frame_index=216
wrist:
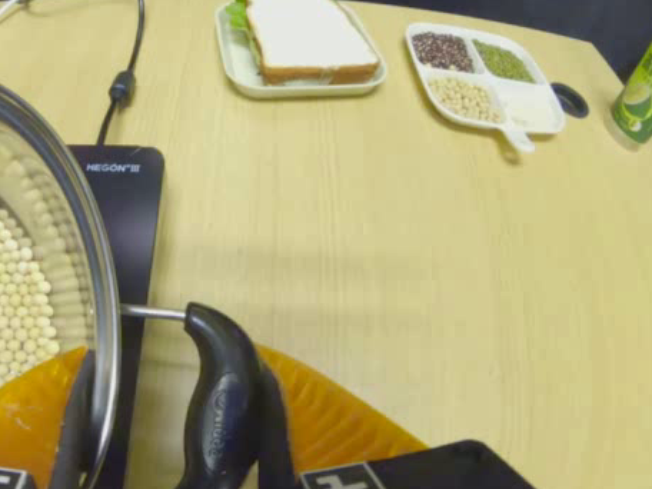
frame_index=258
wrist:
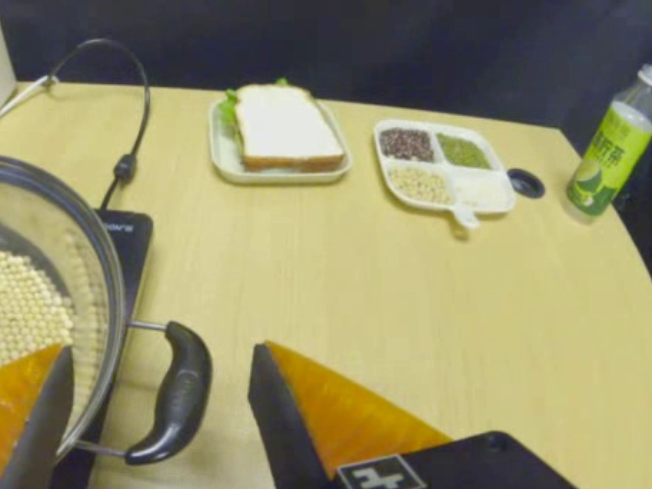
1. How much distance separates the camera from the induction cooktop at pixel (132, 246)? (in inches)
approx. 12.2 inches
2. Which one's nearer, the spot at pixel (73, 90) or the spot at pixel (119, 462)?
the spot at pixel (119, 462)
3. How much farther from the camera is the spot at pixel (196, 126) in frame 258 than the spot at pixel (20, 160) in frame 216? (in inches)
14.3 inches
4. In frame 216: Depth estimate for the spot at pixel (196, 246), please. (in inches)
approx. 11.9 inches
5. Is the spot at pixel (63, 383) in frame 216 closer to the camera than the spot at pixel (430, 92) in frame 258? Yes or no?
yes
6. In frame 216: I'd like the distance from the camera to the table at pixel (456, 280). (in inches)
approx. 12.9 inches
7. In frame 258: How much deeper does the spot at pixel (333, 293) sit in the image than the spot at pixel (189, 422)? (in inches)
approx. 8.6 inches
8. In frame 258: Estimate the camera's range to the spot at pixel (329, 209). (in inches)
approx. 18.2 inches
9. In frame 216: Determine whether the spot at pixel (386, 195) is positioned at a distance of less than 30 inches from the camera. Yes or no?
yes
